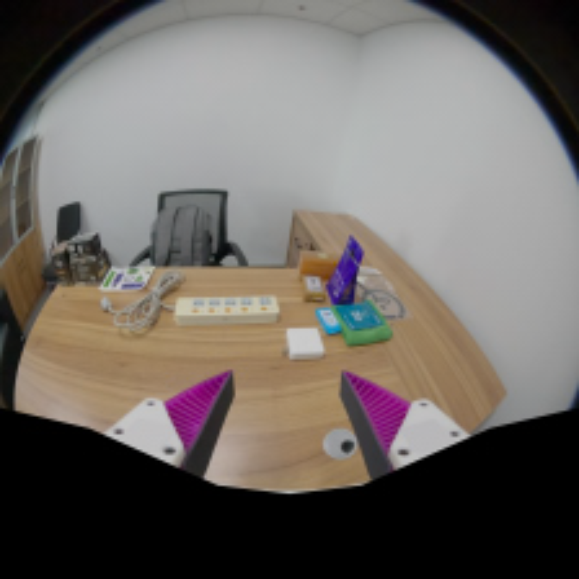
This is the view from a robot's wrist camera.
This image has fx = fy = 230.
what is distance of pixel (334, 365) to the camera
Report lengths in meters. About 0.488 m.
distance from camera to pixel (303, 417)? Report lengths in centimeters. Its depth is about 37.5 cm.
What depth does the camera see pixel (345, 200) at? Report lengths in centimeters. 164.2 cm or so.
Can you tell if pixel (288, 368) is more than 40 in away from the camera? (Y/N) N.
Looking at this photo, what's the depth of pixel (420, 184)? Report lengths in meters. Close to 0.923 m.
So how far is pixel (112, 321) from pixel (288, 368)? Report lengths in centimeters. Close to 47.7 cm.
